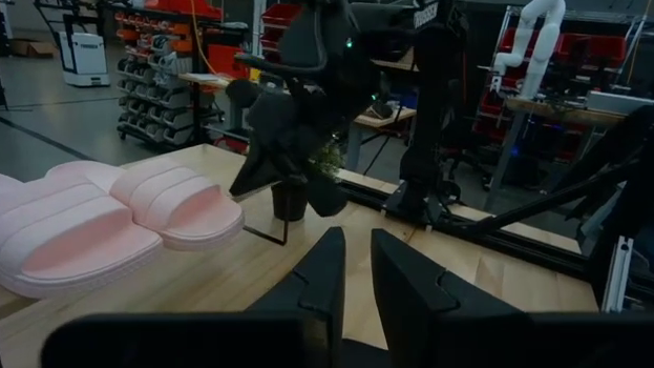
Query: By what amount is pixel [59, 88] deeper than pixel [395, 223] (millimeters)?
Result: approximately 4160 millimetres
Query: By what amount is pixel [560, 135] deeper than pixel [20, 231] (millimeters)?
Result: approximately 3019 millimetres
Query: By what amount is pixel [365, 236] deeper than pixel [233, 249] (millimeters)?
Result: approximately 105 millimetres
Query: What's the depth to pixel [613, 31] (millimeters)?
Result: approximately 4186 millimetres
